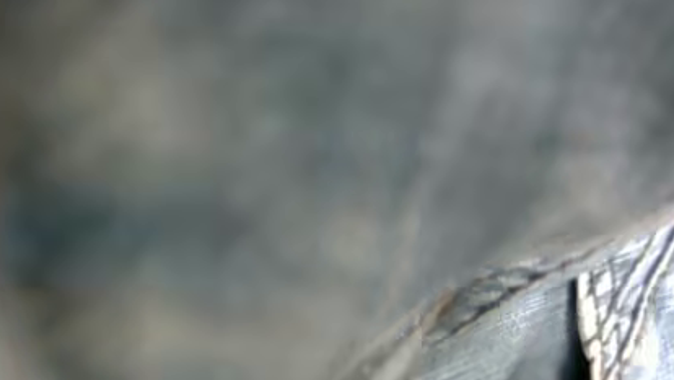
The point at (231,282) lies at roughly 0.090 meters from the camera.
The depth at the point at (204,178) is 0.084 meters.
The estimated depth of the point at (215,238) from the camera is 0.087 meters.
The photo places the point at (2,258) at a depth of 0.069 meters.
